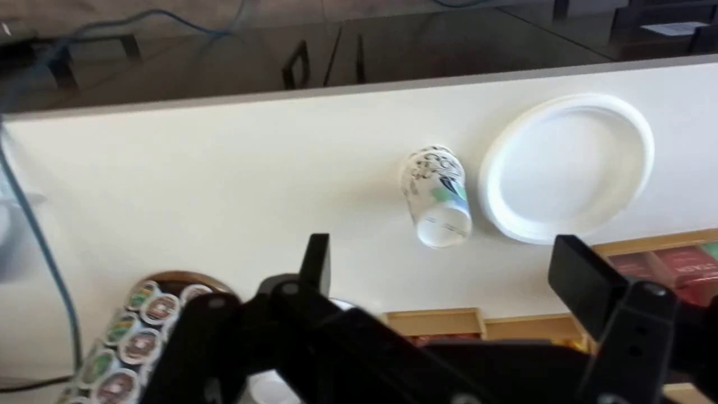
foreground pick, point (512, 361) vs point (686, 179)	Point (512, 361)
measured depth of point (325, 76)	59.6 centimeters
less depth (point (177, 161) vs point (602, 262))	Point (602, 262)
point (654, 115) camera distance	52.4 centimeters
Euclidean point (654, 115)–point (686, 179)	12.2 centimeters
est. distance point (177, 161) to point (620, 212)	61.8 centimeters
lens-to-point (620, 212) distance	58.1 centimeters
